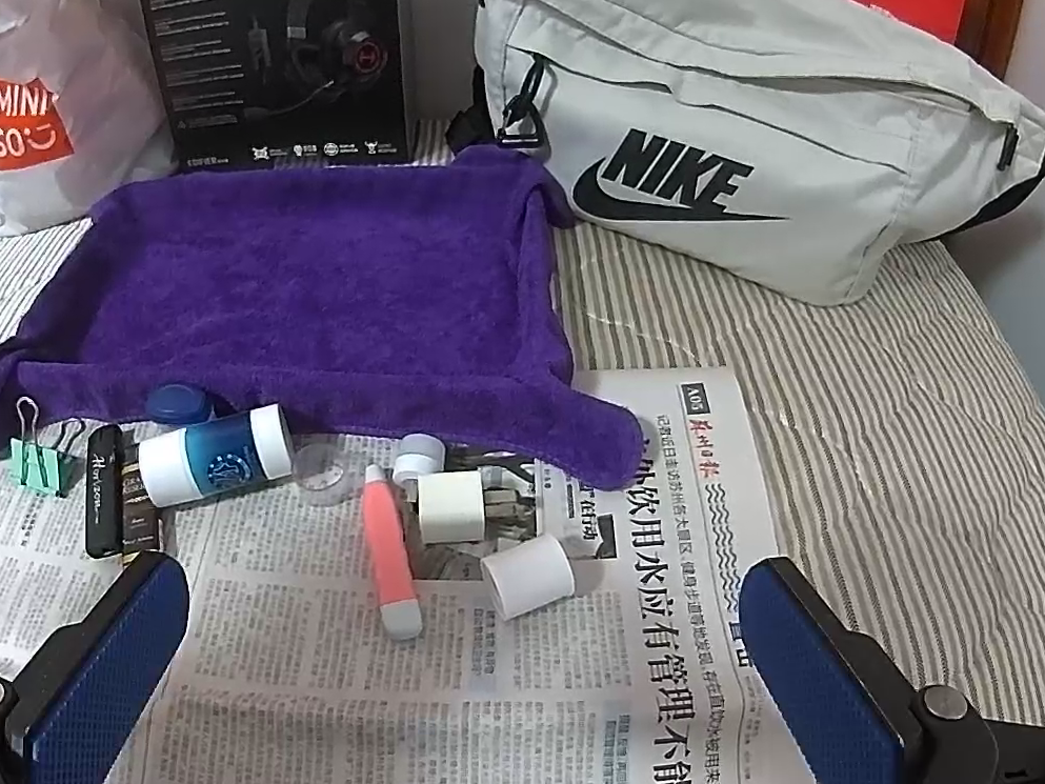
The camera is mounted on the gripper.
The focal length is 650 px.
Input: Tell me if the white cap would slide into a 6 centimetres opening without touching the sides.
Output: yes
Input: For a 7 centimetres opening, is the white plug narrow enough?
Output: yes
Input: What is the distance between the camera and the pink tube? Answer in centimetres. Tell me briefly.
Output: Looking through the camera, the pink tube is about 27.1 centimetres away.
